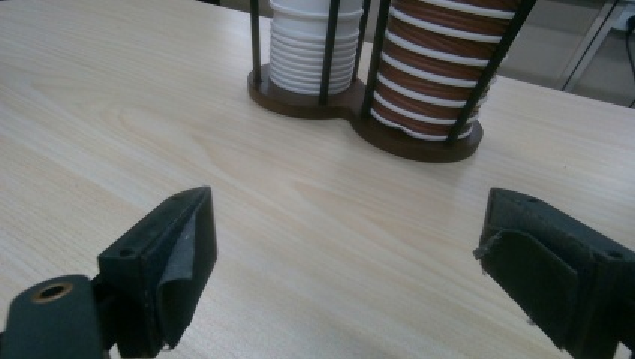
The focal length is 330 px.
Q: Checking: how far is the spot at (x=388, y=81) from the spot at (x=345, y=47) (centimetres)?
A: Estimated: 5.8 centimetres.
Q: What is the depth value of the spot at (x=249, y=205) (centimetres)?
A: Maybe 18.2 centimetres.
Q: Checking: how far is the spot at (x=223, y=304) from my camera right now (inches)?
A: It's roughly 5.3 inches from the lens.
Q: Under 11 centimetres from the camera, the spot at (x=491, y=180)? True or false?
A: false
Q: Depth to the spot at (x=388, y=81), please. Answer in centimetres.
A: Roughly 22.3 centimetres.
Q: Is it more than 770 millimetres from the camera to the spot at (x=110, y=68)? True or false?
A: false
